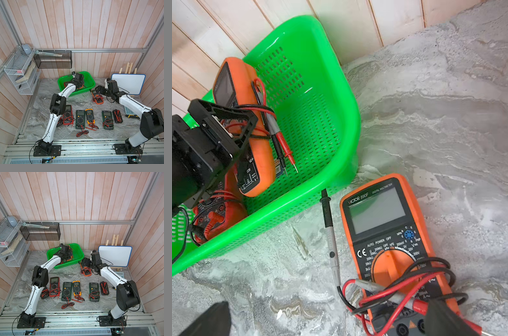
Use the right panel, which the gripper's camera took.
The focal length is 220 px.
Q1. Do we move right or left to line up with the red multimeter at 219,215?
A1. For the red multimeter at 219,215, it's left.

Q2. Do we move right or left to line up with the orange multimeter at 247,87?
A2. For the orange multimeter at 247,87, it's left.

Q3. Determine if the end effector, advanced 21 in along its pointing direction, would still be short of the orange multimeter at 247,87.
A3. No

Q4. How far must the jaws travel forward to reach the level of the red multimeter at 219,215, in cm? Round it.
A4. Close to 20 cm.

